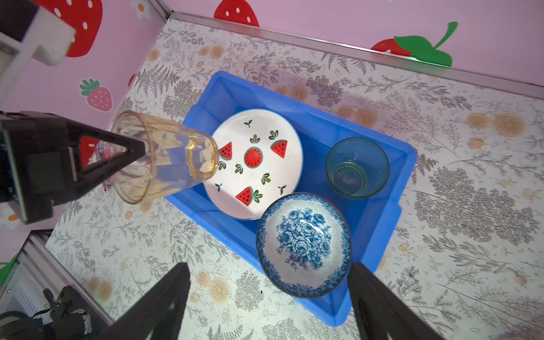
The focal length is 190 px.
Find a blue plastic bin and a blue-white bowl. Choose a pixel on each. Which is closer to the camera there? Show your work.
Blue plastic bin: pixel (231, 95), depth ≈ 41.6 cm
Blue-white bowl: pixel (303, 231), depth ≈ 28.2 cm
Depths: 28.2 < 41.6
Closer: blue-white bowl
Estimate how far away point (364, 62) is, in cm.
40.3
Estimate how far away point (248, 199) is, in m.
0.360
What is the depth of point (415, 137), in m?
0.347
